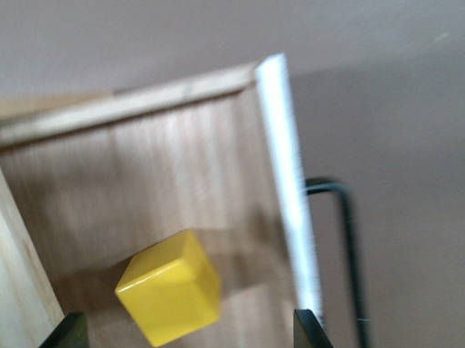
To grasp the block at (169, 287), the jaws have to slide left.
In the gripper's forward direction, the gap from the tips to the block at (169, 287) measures 5 cm.
